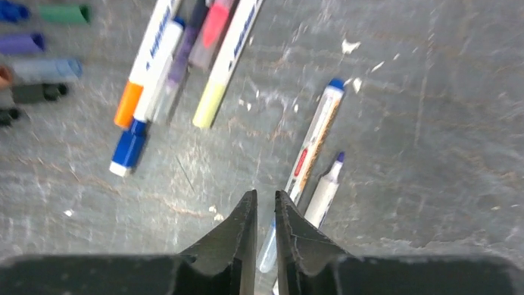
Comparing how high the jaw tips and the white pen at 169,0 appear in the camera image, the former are lower.
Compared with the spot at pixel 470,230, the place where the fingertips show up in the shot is higher.
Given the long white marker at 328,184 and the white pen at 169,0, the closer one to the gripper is the long white marker.
